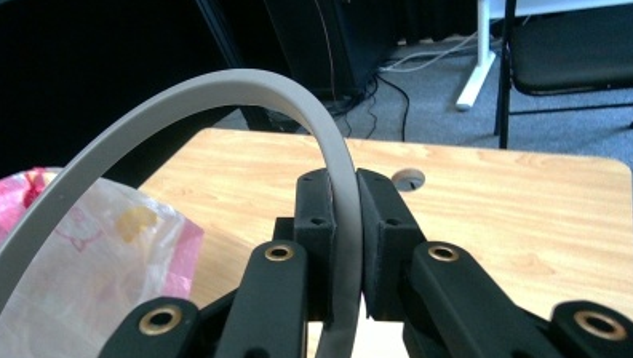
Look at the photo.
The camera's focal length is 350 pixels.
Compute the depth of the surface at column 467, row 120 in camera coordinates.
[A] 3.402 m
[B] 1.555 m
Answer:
B
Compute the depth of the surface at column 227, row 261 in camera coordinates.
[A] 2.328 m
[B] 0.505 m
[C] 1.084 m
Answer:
B
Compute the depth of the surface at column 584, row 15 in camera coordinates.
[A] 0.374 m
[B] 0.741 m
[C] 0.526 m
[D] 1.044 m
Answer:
D
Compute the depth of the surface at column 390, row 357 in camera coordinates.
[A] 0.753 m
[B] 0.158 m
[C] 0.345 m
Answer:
C
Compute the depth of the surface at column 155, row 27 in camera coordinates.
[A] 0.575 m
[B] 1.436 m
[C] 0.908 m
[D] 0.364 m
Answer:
B
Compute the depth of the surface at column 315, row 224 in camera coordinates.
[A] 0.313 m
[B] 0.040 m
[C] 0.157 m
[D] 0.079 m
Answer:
D
